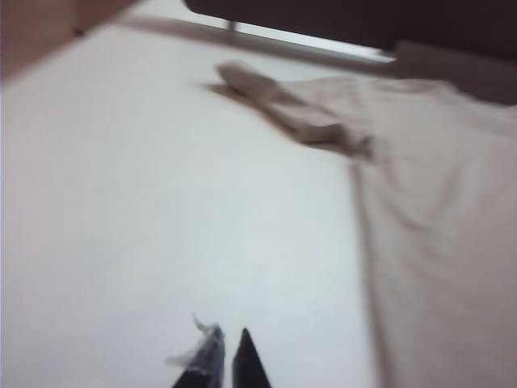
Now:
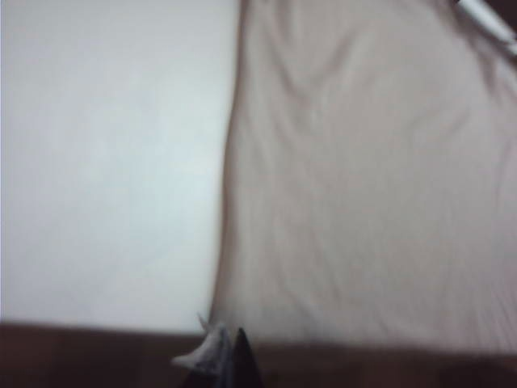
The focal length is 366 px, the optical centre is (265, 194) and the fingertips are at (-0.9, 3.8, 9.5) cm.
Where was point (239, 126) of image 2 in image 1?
[376, 268]
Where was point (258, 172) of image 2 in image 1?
[400, 303]
